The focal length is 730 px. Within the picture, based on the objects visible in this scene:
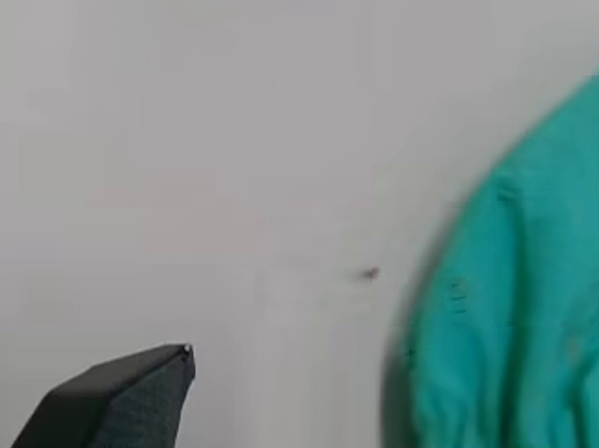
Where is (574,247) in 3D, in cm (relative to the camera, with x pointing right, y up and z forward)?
(5.6, -0.5, 14.4)

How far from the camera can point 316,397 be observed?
0.137 metres

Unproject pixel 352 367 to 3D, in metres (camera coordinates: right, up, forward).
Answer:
(0.011, -0.029, 0.144)

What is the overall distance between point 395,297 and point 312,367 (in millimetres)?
27

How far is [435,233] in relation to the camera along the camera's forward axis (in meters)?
0.167

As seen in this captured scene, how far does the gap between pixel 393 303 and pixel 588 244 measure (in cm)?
4.3

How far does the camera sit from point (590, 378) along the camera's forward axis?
0.139 m

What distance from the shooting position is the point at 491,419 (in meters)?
0.132

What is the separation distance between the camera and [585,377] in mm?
139

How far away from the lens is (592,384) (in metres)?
0.139

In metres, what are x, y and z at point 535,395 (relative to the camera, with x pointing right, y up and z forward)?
(0.045, -0.033, 0.135)

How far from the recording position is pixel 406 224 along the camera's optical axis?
6.42 inches

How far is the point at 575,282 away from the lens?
14.1 centimetres

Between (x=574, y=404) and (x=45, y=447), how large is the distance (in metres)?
0.107

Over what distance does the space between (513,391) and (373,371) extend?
28mm

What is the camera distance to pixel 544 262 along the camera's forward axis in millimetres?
140
